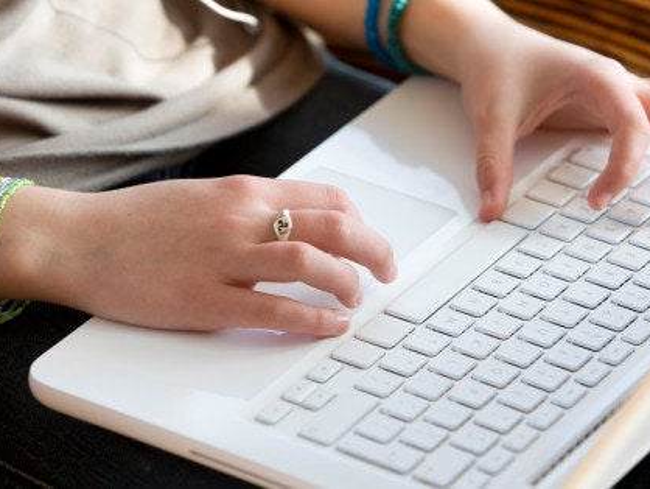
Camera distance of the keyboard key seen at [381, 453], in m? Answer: 0.758 m
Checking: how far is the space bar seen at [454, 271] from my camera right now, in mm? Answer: 856 mm
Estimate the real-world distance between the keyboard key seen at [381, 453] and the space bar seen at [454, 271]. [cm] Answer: 12.2 cm
